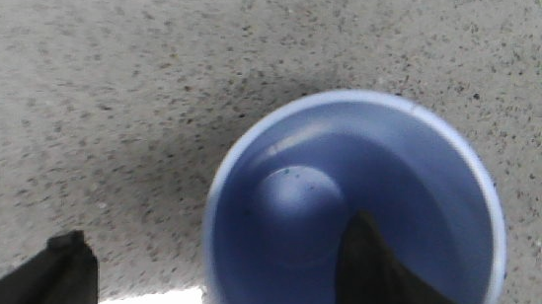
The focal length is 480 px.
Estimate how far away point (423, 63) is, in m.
0.236
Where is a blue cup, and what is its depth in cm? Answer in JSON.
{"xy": [335, 154], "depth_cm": 20.0}
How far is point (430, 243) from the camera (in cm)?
15.2
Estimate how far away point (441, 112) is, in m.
0.234
